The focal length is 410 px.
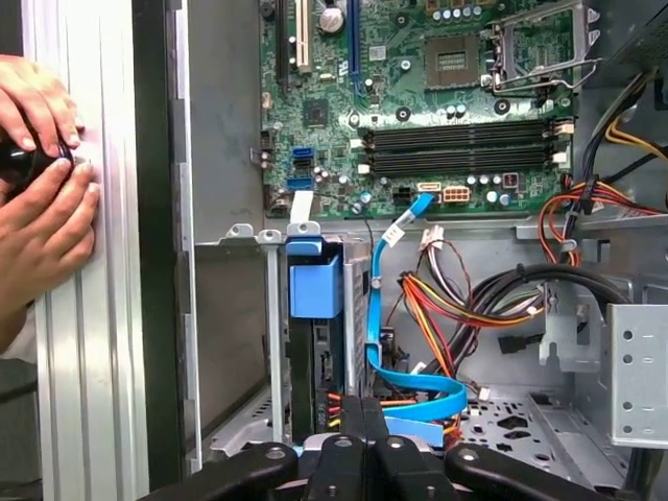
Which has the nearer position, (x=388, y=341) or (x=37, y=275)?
(x=388, y=341)

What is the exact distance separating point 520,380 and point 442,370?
10.1 centimetres

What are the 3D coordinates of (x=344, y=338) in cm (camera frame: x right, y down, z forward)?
(0.6, 4.3, 21.4)

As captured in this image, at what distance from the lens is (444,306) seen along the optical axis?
0.278 meters

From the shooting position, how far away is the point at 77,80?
1.355 feet

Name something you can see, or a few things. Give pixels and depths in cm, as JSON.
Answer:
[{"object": "disk", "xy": [318, 360], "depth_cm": 21.2}]

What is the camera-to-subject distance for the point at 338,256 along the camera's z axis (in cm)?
21.5

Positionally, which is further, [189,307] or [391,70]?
[391,70]

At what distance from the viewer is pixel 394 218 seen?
346mm

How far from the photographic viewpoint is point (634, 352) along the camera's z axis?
6.77 inches

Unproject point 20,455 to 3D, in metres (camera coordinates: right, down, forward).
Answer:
(-1.009, 0.643, 1.314)

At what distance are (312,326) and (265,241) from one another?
0.163 ft

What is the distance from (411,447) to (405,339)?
0.810 feet

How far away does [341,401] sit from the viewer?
157 mm

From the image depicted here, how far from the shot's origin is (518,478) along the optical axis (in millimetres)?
95

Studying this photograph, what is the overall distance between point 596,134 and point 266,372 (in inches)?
12.61

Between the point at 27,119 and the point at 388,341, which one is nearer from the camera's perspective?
the point at 388,341

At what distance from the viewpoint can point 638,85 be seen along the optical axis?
0.282m
